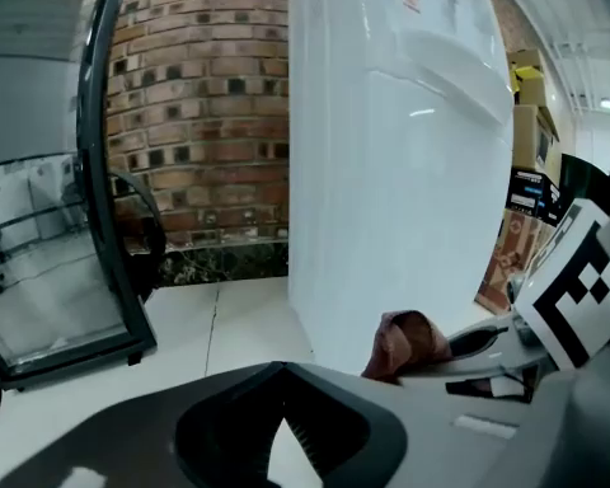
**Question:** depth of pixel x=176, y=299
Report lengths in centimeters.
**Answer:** 44.5

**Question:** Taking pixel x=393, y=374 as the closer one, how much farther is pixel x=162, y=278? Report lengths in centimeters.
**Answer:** 35.2

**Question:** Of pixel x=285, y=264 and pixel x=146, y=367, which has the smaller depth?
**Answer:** pixel x=146, y=367

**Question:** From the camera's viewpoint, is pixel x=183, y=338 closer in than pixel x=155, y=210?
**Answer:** yes

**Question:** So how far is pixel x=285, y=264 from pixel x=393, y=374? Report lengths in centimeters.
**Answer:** 49.0

